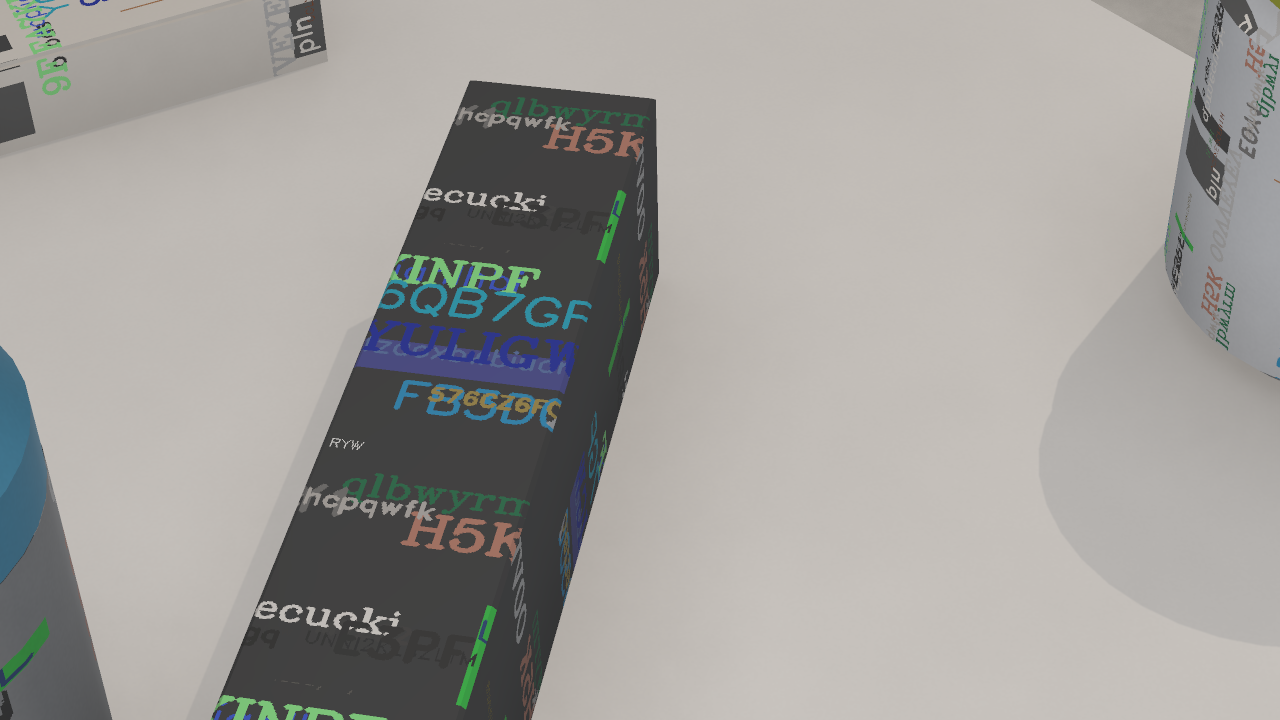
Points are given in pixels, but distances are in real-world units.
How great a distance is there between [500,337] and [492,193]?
0.133 ft

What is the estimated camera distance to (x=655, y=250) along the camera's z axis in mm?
514

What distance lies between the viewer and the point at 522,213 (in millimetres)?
465

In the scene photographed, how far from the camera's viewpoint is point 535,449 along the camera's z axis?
419mm

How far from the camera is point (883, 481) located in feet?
1.566

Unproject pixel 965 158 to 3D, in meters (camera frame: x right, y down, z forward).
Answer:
(0.072, -0.045, 0.550)

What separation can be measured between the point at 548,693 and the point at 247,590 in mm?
62

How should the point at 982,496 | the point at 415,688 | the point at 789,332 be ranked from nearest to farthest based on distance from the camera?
the point at 415,688 → the point at 982,496 → the point at 789,332

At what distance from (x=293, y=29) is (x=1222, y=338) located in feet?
0.730

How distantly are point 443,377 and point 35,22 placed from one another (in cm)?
17.7

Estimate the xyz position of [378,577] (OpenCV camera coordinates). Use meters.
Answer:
(-0.042, 0.035, 0.398)

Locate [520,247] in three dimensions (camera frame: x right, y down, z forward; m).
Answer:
(-0.022, -0.021, 0.458)

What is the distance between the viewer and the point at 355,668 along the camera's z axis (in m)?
0.384

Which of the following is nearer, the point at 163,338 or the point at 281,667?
the point at 281,667

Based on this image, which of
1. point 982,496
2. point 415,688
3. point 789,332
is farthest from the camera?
point 789,332

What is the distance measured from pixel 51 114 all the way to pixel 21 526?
219mm

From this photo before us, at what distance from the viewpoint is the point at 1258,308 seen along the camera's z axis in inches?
18.93

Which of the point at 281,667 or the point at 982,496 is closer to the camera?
the point at 281,667

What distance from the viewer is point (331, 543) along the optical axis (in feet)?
1.325

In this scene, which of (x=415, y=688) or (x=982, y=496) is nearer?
(x=415, y=688)

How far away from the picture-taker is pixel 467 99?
491 mm

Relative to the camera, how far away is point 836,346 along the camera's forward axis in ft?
1.659

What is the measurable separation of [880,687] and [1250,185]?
0.119 meters
